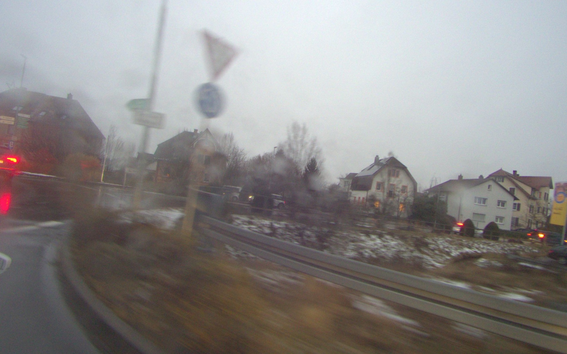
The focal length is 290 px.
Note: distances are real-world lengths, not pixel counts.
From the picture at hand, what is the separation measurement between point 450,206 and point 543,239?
16507mm

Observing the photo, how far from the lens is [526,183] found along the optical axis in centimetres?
6380

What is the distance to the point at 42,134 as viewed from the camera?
26993 millimetres

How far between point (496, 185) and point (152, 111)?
61.9 m

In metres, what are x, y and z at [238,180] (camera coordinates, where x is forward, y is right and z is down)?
(32.32, -5.14, -0.51)

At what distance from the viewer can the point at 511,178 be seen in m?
63.2

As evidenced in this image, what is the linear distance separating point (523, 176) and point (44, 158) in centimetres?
8501

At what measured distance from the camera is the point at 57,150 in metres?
27.2

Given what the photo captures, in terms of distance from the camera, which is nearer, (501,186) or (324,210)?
(324,210)

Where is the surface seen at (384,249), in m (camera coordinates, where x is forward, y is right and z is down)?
(16.02, 5.51, 3.43)

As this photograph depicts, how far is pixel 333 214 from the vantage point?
8605mm

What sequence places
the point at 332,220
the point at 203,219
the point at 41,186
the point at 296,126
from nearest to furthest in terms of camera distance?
1. the point at 203,219
2. the point at 332,220
3. the point at 296,126
4. the point at 41,186

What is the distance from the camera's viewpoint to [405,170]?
5074cm

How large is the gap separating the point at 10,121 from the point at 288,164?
21.7 meters

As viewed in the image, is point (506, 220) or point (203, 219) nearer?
point (203, 219)

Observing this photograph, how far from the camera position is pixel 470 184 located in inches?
2126

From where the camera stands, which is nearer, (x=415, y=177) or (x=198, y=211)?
(x=198, y=211)

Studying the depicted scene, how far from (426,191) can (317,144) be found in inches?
1615

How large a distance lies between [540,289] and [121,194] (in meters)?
21.4

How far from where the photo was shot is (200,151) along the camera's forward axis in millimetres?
46971

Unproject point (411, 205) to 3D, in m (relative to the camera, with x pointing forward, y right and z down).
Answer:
(46.47, 20.21, 3.18)

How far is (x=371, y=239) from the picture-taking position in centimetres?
1623

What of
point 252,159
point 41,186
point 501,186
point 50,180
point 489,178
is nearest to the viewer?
point 50,180
